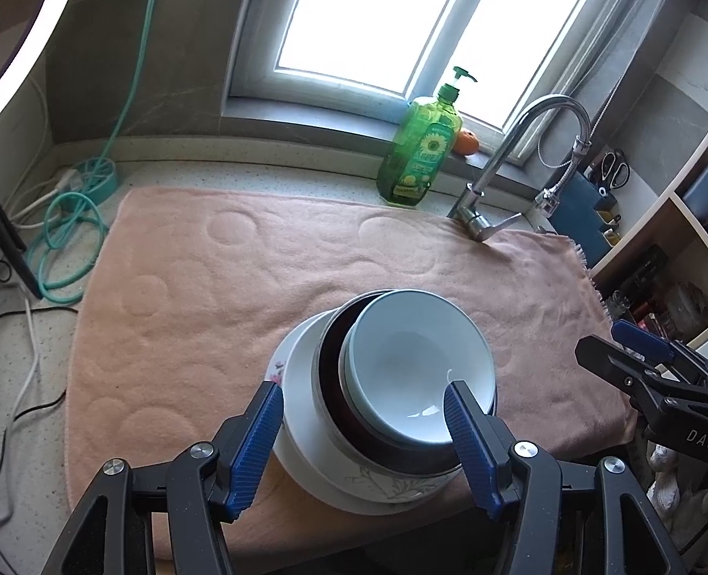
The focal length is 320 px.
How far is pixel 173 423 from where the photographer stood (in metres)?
0.23

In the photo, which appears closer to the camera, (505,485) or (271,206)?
(505,485)

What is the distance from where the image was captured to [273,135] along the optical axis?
0.51m

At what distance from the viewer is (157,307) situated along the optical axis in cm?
28.1

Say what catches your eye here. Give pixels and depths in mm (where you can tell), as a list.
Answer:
- dark brown bowl [330,368]: 192 mm
- pink towel [224,290]: 320 mm
- pale blue bowl [416,364]: 223 mm
- green hose [67,238]

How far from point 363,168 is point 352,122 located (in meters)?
0.10

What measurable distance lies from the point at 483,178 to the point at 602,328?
41.6 cm

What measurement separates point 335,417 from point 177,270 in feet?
0.81

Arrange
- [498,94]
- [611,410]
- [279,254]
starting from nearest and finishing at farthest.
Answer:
[279,254] < [611,410] < [498,94]

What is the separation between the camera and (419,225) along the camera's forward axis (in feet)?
1.68

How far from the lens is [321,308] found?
34.7 centimetres

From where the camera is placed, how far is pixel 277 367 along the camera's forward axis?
0.27 m

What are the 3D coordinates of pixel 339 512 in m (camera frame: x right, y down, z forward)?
(-0.014, 0.190, 0.224)

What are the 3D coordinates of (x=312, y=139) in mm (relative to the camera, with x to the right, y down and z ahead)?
(-76, -270, 538)

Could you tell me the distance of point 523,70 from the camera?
2.043 ft

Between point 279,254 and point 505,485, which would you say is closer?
point 505,485

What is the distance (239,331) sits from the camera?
0.30 m

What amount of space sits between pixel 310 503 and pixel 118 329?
0.24 meters
